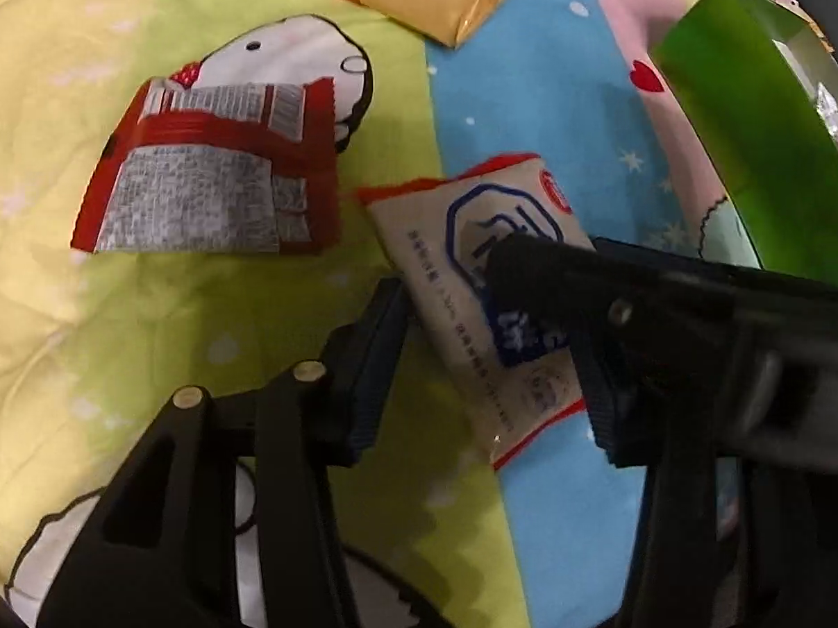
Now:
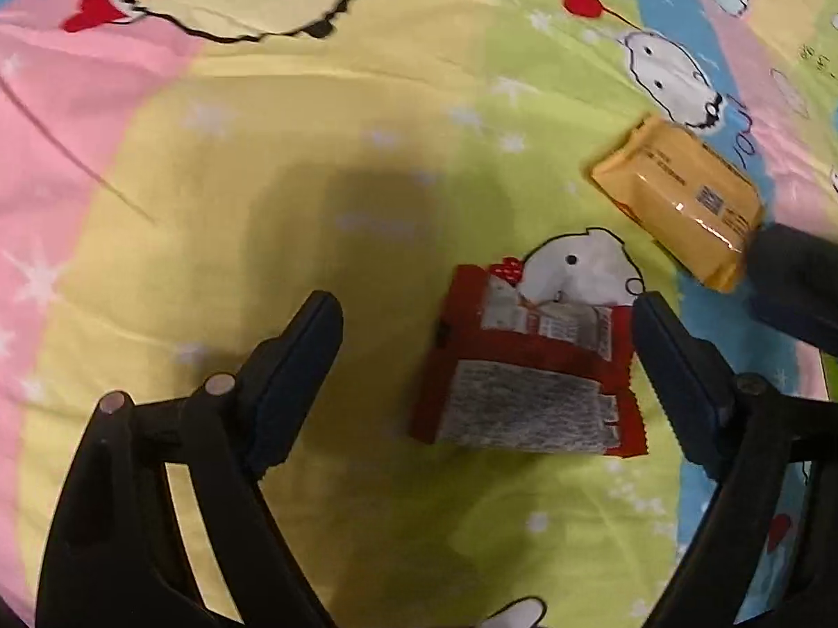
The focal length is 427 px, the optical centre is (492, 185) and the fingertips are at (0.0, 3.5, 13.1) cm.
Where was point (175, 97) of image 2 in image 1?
out of view
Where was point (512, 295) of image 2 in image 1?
[170, 89]
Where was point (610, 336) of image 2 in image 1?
[302, 114]
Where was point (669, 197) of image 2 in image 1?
out of view
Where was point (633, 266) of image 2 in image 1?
[354, 46]
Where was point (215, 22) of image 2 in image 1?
out of view
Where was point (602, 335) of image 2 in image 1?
[283, 110]
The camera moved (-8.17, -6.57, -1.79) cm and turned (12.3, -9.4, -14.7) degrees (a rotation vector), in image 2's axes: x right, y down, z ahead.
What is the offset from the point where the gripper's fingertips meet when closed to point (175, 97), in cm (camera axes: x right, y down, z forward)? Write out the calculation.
Match in image 1: out of view, so can't triangulate
Estimated depth ≈ 12.0 cm
Right of the camera ≈ -11.4 cm
Down from the camera ≈ -3.2 cm
From the fingertips = (right, down, depth) − fingertips = (-11.4, -3.2, 12.0) − (0.0, 3.5, 13.1) = (-11.4, -6.7, -1.1) cm
Between the fingers? no
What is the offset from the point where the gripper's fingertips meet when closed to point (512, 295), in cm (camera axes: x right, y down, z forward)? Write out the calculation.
Match in image 1: (170, 89)
Lens distortion: too large to triangulate
Estimated depth ≈ 14.3 cm
Right of the camera = (x − centre x) × depth ÷ focal length = (512 − 492) × 14.3 ÷ 427 = 0.7 cm
Down from the camera = (y − centre y) × depth ÷ focal length = (295 − 185) × 14.3 ÷ 427 = 3.7 cm
From the fingertips = (right, down, depth) − fingertips = (0.7, 3.7, 14.3) − (0.0, 3.5, 13.1) = (0.7, 0.2, 1.2) cm
Between the fingers? maybe
